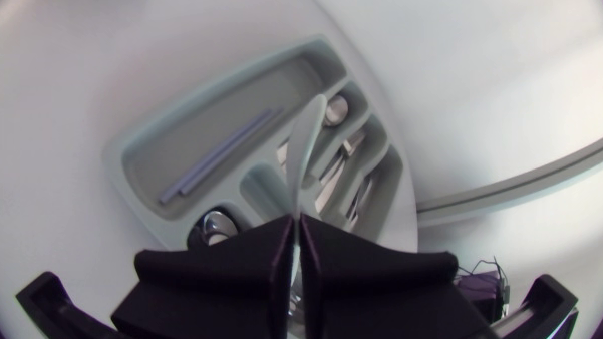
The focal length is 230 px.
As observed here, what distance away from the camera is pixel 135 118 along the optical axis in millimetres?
172

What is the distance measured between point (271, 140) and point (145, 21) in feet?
0.737

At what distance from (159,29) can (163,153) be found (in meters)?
0.163

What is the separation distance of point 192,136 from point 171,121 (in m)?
0.032

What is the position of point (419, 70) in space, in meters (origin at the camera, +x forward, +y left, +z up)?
(0.524, -0.327, 0.268)

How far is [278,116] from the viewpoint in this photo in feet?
0.964

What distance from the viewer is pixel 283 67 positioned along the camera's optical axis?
0.324 metres

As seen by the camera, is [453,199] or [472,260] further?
[472,260]

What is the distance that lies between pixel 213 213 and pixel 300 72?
0.877 feet

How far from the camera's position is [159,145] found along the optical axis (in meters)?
0.182

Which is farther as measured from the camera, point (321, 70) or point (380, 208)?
point (321, 70)

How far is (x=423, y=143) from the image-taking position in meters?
0.667

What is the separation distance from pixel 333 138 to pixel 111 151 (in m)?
0.277

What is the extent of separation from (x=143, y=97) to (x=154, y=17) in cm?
12.4

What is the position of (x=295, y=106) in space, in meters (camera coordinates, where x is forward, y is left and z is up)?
(0.321, 0.009, 0.090)

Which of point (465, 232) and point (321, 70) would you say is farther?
point (465, 232)

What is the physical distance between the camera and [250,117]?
264mm

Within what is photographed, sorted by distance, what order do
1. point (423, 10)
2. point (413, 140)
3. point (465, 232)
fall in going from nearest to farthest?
point (423, 10)
point (413, 140)
point (465, 232)

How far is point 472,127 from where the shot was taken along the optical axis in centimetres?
54.5

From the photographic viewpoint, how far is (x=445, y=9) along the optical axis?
374 millimetres

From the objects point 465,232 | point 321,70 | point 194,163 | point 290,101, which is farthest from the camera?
point 465,232

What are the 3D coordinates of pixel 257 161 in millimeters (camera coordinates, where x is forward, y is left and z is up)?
(204, 40, 7)

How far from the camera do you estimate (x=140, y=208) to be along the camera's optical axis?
136 mm
